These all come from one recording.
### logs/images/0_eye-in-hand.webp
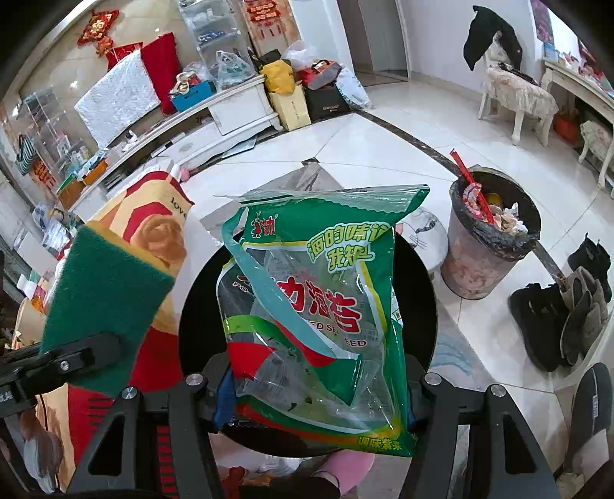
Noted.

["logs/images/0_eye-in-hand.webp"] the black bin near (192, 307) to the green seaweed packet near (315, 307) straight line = 15.5 centimeters
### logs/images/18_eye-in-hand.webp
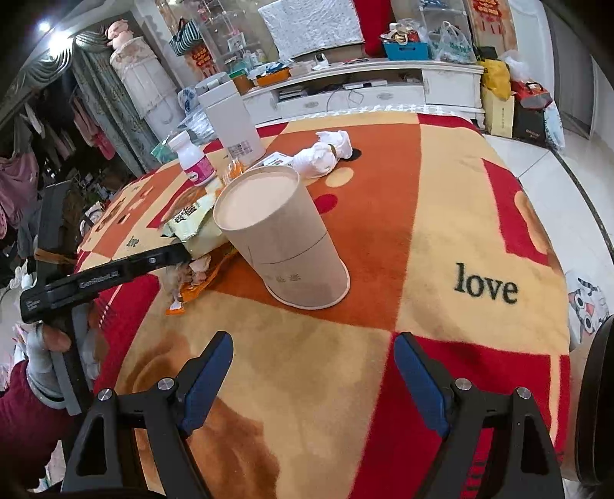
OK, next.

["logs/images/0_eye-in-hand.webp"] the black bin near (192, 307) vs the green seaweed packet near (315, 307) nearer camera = the green seaweed packet
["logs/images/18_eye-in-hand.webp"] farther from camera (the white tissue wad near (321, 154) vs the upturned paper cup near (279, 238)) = the white tissue wad
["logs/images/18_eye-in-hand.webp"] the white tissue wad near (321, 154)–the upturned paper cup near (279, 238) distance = 16.5 centimeters
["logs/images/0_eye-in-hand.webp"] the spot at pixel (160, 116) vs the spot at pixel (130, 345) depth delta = 128.3 centimeters
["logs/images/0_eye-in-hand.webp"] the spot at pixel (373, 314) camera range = 7.5 centimeters
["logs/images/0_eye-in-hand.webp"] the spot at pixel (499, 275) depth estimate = 44.4 centimeters
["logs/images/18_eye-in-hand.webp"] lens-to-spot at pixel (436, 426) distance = 6.0 centimeters
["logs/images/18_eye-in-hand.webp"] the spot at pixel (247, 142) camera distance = 33.6 centimeters
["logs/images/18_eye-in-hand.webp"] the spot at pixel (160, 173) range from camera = 59.6 centimeters
